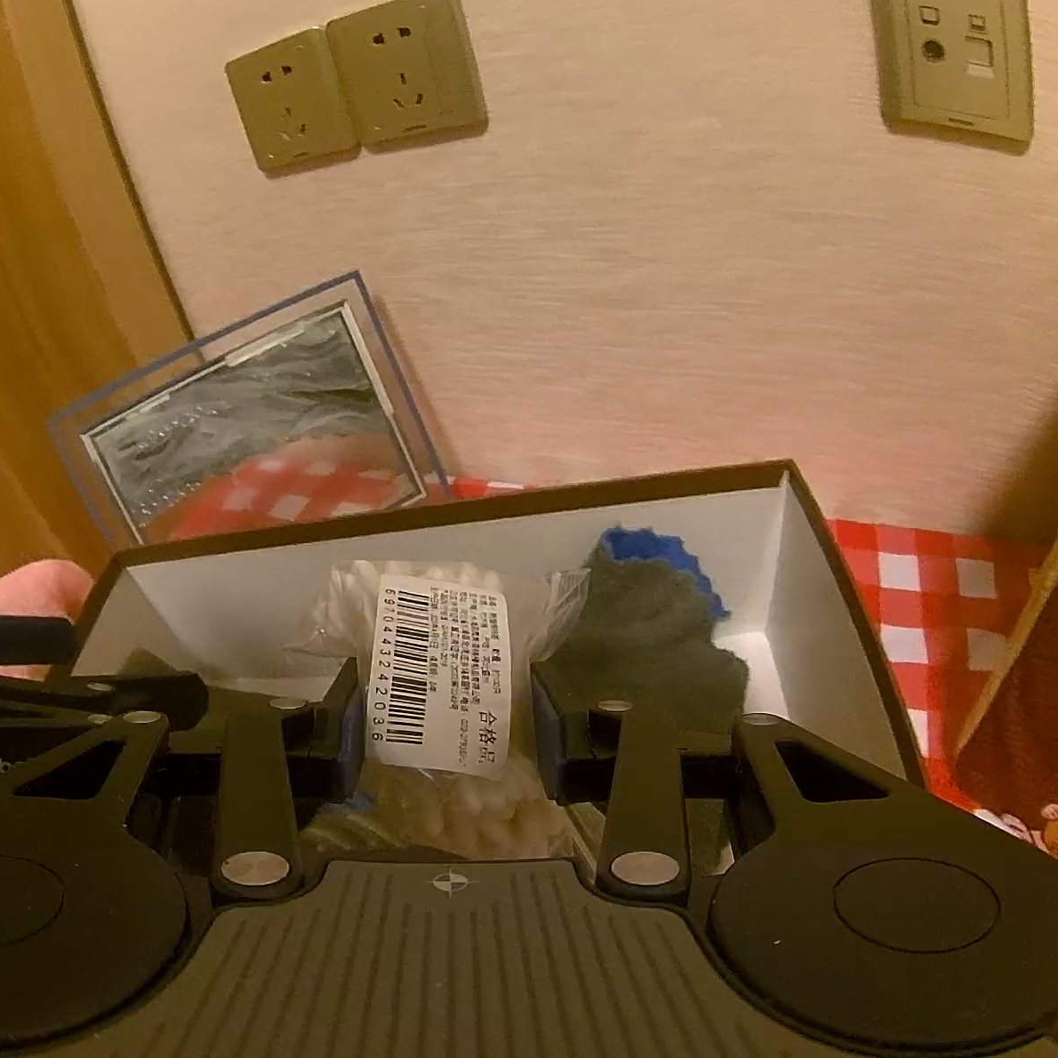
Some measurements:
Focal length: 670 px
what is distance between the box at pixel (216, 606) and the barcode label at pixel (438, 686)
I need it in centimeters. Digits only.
25.6
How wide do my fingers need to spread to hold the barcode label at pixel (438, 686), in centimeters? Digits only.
2.7
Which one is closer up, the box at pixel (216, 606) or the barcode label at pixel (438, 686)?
barcode label
